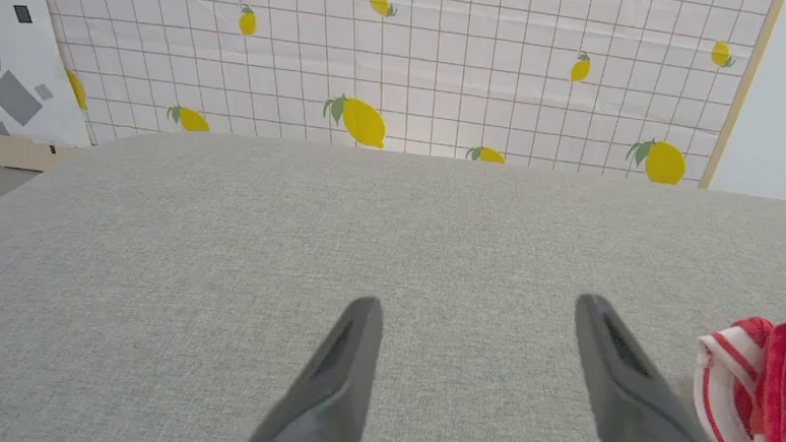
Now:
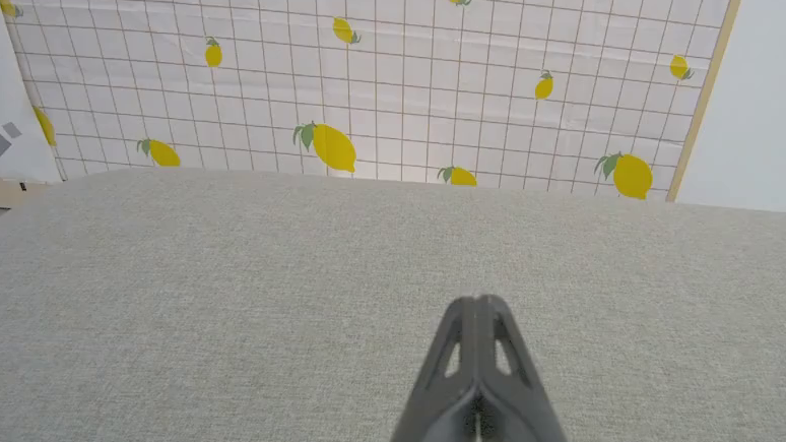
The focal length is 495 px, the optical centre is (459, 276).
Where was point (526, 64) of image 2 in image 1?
[563, 44]
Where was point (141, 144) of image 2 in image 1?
[172, 111]
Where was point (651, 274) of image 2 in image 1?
[704, 261]
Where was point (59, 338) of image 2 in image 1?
[111, 295]
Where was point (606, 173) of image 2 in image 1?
[638, 160]
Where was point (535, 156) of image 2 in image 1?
[566, 140]
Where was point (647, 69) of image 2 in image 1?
[687, 55]
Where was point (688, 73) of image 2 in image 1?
[729, 61]
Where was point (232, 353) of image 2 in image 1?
[286, 317]
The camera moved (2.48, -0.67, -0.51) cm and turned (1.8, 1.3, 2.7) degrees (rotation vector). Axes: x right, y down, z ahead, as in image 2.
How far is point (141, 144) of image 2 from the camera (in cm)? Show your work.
Match in image 1: (172, 111)
Lens distortion: small
Corrected for the turn = (172, 111) rotated by (-1.8, -1.3, -2.7) degrees = (152, 140)
Disparity in x = 152 - 141 = 11 px
Pixels from centre = 152 - 459 = -307 px
Depth = (focal length * move right - pixels from centre * move ahead) / disparity = (495 * 2.48 - (-307) * (-0.51)) / 11 = (1227.6 - 156.57) / 11 = 1071.03 / 11 = 97.4 cm
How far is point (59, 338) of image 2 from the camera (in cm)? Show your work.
Match in image 1: (111, 295)
Lens distortion: too large to triangulate
Depth: about 25.9 cm
